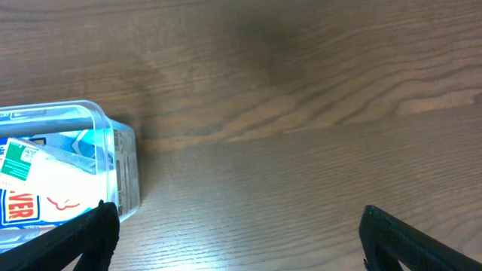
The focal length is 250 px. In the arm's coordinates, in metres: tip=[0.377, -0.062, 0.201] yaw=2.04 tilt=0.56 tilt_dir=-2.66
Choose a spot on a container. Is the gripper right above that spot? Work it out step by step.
Container: pixel (69, 126)
Going straight down, the gripper lands at: (240, 184)
Offset right in the image ≈ -0.191 m
Offset up in the image ≈ 0.065 m
Image right, in the arm's axes = (cos(yaw), sin(yaw)) = (cos(2.04), sin(2.04)) = (-0.452, 0.892)
Image up, in the arm's axes = (-sin(yaw), cos(yaw)) = (-0.892, -0.452)
Move = offset right * image right + offset up * image up = -0.191 * (-0.452, 0.892) + 0.065 * (-0.892, -0.452) = (0.028, -0.200) m
Target = tip + move = (0.377, -0.062) + (0.028, -0.200) = (0.405, -0.262) m
Distance to move = sqrt(0.028^2 + (-0.200)^2) = 0.202 m
Lined up (within 0.02 m)? 0.202 >= 0.02, so no
